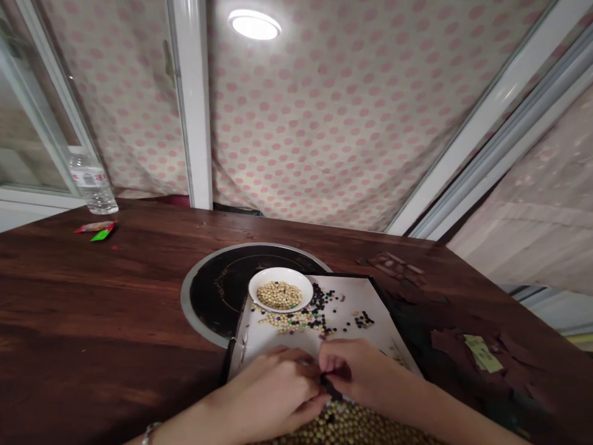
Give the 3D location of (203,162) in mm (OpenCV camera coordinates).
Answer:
(-277, -237, 566)

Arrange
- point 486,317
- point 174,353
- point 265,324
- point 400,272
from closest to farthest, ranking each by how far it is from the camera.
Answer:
1. point 174,353
2. point 265,324
3. point 486,317
4. point 400,272

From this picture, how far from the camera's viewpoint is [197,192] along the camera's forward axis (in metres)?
0.631

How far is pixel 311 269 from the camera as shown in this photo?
45.7cm

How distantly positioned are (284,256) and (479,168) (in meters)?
0.669

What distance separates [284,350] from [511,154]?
2.607 ft

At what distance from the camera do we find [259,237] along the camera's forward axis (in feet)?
1.810

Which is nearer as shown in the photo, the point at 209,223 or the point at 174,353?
the point at 174,353

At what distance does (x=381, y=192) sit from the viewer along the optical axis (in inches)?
28.65

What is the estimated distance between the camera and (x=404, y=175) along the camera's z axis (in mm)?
686

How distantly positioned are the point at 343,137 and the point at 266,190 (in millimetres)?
324

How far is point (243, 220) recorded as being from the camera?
65.1 centimetres

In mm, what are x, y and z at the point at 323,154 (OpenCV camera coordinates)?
(83, -283, 620)

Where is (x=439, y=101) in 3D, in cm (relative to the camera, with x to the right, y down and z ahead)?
(37.5, -42.3, 54.3)

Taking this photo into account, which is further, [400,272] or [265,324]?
[400,272]

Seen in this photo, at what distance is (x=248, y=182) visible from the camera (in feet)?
2.175

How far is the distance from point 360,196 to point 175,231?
616mm

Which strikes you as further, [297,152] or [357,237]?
[357,237]

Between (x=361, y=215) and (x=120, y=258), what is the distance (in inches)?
30.66

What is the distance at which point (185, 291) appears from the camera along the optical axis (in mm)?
336

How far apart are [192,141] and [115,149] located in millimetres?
324

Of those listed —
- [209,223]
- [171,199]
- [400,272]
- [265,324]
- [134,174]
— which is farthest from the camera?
[171,199]

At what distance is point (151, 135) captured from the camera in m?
0.575
